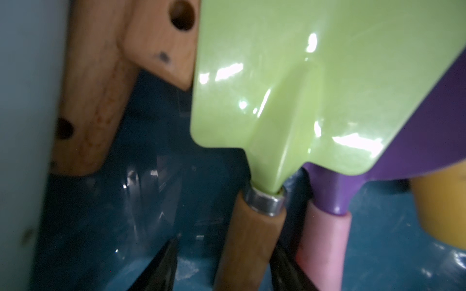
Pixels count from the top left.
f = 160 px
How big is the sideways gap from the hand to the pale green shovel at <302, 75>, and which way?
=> I'd say 2.3cm to the right.
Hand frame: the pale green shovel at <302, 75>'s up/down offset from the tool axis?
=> About 8.2cm up.
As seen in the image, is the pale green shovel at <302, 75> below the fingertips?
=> No.
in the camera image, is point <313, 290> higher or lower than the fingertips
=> Point <313, 290> is lower in the camera image.
